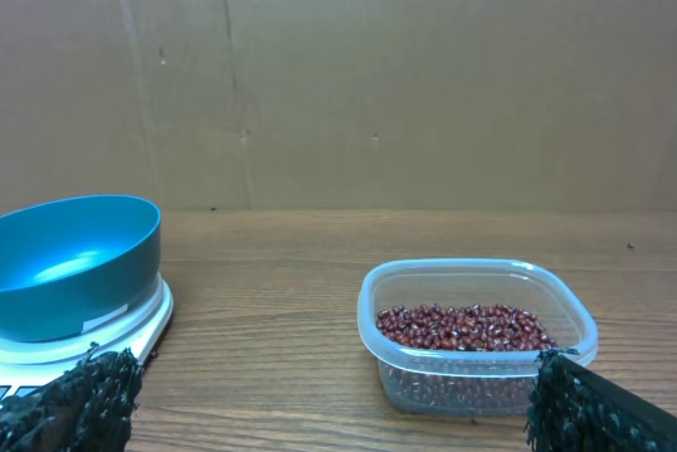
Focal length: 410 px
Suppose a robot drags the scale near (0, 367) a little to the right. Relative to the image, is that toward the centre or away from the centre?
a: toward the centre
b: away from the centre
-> a
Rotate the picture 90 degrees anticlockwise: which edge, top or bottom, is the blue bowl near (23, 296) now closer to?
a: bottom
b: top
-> a
